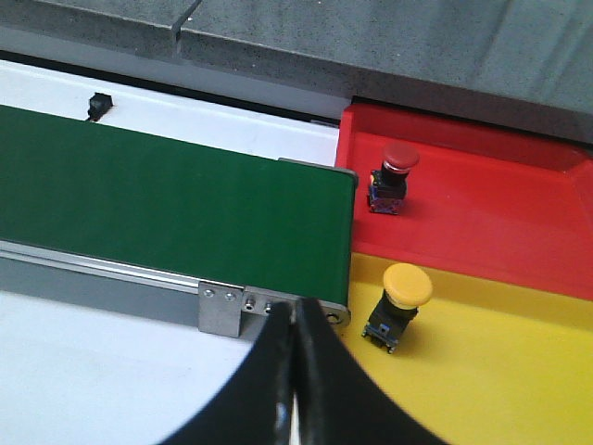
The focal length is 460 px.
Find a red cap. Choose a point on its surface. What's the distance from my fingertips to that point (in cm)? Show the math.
Where the fingertips would meet: at (305, 337), depth ≈ 11.7 cm
Red cap: at (400, 155), depth ≈ 45.6 cm
Forward = object depth − fingertip depth = 45.6 − 11.7 = 33.9 cm
Right of the fingertips ≈ 10.4 cm
Down from the fingertips ≈ -8.8 cm
Total distance = √(forward² + right² + down²) = √(33.9² + 10.4² + (-8.8)²) = 36.5 cm
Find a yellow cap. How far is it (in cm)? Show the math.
Pixel: (406, 283)
Edge pixels: (384, 286), (432, 286)
Size in the image = 432 − 384 = 48 px
True size ≈ 3.6 cm
Distance from the camera = focal length × true size ÷ size in the image = 460 × 3.6 ÷ 48 = 34.5 cm
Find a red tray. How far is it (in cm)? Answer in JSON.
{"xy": [498, 206], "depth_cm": 53.7}
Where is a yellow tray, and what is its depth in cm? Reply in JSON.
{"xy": [491, 366], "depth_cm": 38.9}
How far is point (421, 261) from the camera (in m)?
0.422
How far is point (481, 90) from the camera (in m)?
0.535
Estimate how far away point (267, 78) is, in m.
0.577
